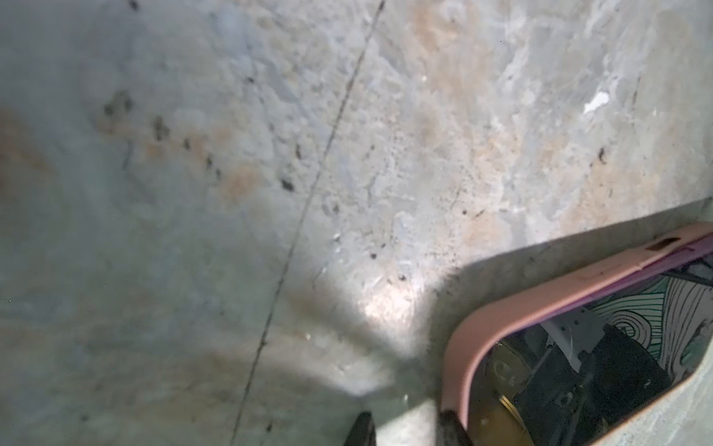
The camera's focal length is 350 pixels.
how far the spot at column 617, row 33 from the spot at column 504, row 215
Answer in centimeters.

6.2cm

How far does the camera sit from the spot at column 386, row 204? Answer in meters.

0.083m

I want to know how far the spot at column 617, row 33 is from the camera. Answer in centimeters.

9.5cm

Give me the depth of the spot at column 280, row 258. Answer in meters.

0.077m

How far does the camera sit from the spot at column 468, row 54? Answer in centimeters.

8.1cm

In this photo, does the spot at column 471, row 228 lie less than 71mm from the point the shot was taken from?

no

